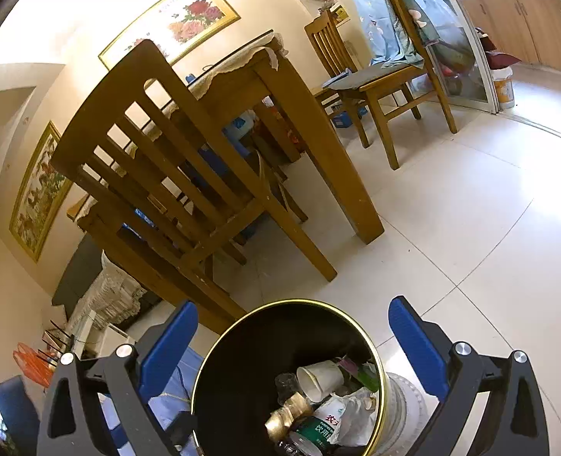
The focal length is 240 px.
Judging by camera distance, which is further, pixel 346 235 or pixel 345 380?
pixel 346 235

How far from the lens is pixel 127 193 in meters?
0.53

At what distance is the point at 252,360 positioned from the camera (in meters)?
0.31

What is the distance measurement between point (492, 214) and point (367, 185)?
607 millimetres

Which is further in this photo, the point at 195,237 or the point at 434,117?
the point at 434,117

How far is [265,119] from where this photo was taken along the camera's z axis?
1.66m

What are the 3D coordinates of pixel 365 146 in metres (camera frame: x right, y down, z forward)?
(0.508, -0.496, 1.318)

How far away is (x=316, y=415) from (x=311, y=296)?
58.0 cm

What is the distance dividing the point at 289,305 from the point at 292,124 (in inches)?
19.21

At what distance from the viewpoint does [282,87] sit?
522 mm

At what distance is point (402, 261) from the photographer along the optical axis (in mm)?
685

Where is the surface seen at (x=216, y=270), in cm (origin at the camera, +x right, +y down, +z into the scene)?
(-38.8, 25.0, 137.2)

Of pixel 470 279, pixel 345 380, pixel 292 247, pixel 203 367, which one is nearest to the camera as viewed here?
pixel 203 367

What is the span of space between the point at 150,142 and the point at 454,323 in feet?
2.88

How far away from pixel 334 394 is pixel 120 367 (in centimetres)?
31.8

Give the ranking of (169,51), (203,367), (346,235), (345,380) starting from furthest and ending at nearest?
(169,51), (346,235), (345,380), (203,367)

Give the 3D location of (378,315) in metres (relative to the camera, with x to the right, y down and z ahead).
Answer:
(0.284, 0.255, 0.615)

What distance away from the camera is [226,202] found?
24.13 inches

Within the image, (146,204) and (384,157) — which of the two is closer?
(146,204)

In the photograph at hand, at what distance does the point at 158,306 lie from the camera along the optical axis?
1.53 m

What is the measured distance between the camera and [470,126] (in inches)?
33.97

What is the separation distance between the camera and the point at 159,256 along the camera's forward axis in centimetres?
78.4

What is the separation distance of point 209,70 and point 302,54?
5.450 ft
